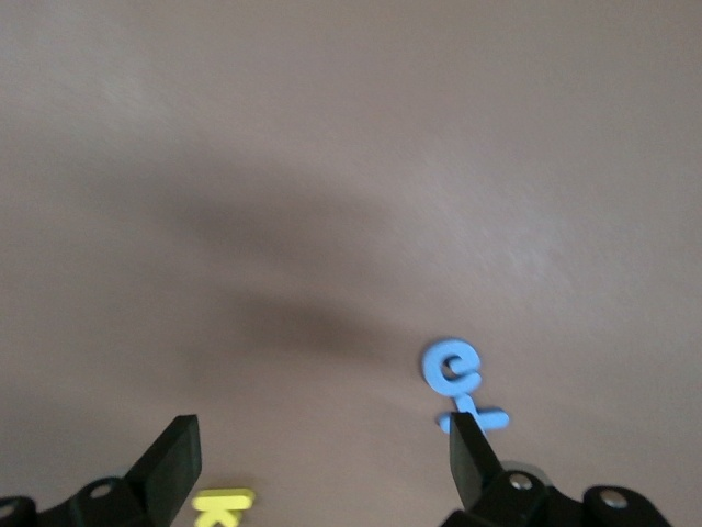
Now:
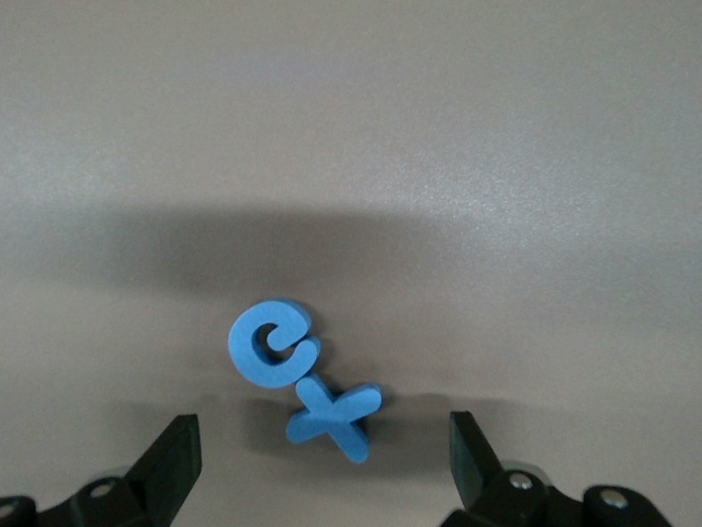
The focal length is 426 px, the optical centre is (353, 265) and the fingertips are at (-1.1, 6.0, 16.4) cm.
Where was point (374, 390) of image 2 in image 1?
[504, 413]
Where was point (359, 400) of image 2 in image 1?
[495, 417]
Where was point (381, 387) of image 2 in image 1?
[507, 411]
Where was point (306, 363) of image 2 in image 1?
[470, 386]
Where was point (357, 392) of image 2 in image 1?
[494, 412]
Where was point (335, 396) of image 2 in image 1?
[475, 409]
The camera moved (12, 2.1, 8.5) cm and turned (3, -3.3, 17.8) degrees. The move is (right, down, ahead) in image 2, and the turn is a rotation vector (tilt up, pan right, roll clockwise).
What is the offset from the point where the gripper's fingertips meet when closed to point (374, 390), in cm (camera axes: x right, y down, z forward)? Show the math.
In image 1: (504, 413)
Lens distortion: small
Without the rotation = (504, 413) rotated by (-3, 3.3, -17.8) degrees = (578, 382)
Shift in x = 578 - 374 = 204 px
Pixels from centre = 578 - 353 = 225 px
Depth = (focal length * move right - pixels from centre * move ahead) / shift = (426 * 12 - 225 * 8.5) / 204 = (5112 - 1912.5) / 204 = 3199.5 / 204 = 15.7 cm
Right of the camera = (x - centre x) * depth / focal length = (374 - 353) * 15.7 / 426 = 0.8 cm
Down from the camera = (y - centre y) * depth / focal length = (390 - 265) * 15.7 / 426 = 4.6 cm
Offset = (right, down, depth) - fingertips = (0.8, 4.6, 15.7) - (-1.1, 6.0, 16.4) = (1.9, -1.4, -0.7) cm
If I closed now, would that point be between the fingertips? maybe
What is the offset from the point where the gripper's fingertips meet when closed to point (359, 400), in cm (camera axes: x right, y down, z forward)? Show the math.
In image 1: (495, 417)
Lens distortion: small
Without the rotation = (495, 417) rotated by (-3, 3.3, -17.8) degrees = (571, 389)
Shift in x = 571 - 359 = 212 px
Pixels from centre = 571 - 353 = 218 px
Depth = (focal length * move right - pixels from centre * move ahead) / shift = (426 * 12 - 218 * 8.5) / 212 = (5112 - 1853) / 212 = 3259 / 212 = 15.4 cm
Right of the camera = (x - centre x) * depth / focal length = (359 - 353) * 15.4 / 426 = 0.2 cm
Down from the camera = (y - centre y) * depth / focal length = (400 - 265) * 15.4 / 426 = 4.9 cm
Offset = (right, down, depth) - fingertips = (0.2, 4.9, 15.4) - (-1.1, 6.0, 16.4) = (1.3, -1.1, -1.0) cm
If I closed now, would that point be between the fingertips? maybe
